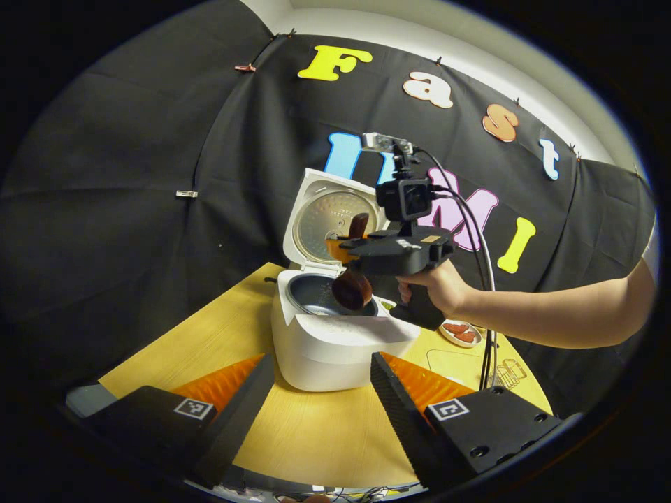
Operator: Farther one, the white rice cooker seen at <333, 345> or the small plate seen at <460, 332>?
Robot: The small plate.
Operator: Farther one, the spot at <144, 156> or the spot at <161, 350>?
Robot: The spot at <144, 156>.
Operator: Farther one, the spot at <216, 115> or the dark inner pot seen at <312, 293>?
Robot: The spot at <216, 115>.
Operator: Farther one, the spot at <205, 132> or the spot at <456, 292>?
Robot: The spot at <205, 132>.
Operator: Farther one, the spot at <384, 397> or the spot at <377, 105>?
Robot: The spot at <377, 105>.
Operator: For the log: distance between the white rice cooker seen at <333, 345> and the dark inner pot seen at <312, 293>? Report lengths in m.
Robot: 0.278 m.
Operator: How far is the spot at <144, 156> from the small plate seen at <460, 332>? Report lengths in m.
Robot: 1.335 m.
